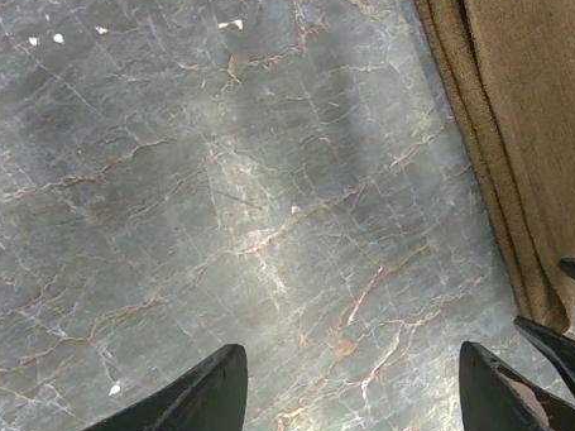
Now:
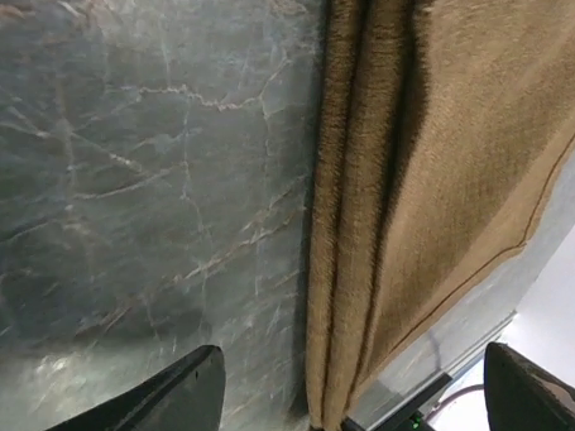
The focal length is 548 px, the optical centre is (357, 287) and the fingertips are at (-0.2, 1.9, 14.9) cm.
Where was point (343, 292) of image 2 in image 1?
[481, 140]
